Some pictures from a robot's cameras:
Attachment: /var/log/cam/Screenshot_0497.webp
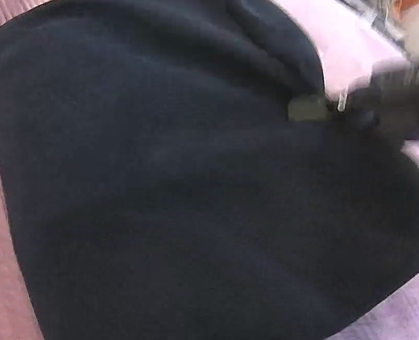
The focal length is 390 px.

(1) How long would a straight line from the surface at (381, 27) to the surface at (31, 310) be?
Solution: 139.1 centimetres
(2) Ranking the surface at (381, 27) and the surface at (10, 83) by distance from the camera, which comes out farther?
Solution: the surface at (381, 27)
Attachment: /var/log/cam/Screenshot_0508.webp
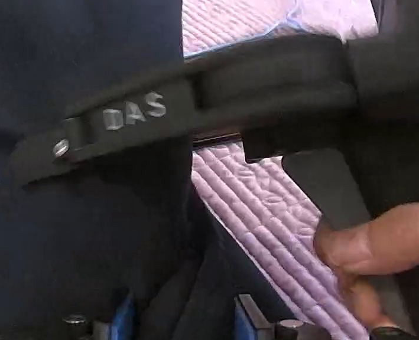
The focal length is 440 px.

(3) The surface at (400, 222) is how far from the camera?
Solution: 10.3 centimetres
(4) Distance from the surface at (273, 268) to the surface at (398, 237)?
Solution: 16.2 centimetres
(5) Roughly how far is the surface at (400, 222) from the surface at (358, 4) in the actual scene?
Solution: 49.1 centimetres
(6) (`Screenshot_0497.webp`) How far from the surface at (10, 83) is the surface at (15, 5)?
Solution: 38.6 centimetres
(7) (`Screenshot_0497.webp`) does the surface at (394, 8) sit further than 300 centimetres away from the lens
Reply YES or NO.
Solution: NO
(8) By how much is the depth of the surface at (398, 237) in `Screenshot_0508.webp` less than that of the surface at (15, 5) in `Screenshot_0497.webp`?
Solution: 40.6 centimetres
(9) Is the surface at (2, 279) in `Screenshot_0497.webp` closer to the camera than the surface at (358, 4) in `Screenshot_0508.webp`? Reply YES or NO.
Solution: YES
